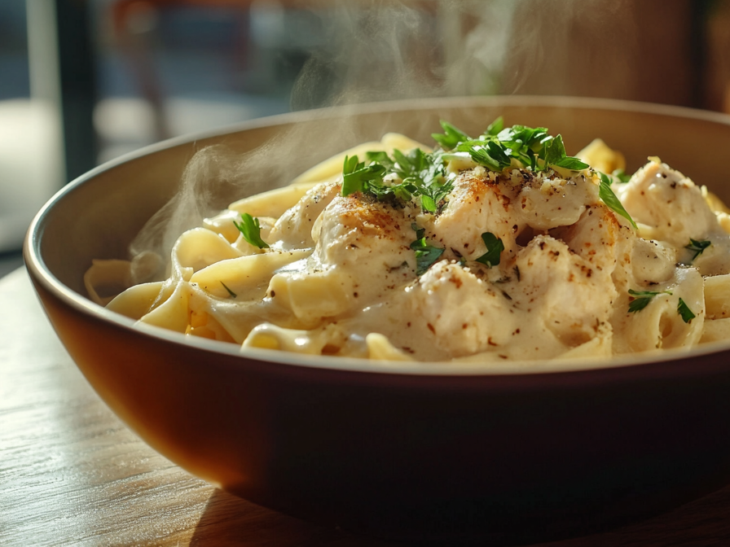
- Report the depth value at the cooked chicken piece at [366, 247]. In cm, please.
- 35 cm
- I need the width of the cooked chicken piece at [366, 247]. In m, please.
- 0.03 m
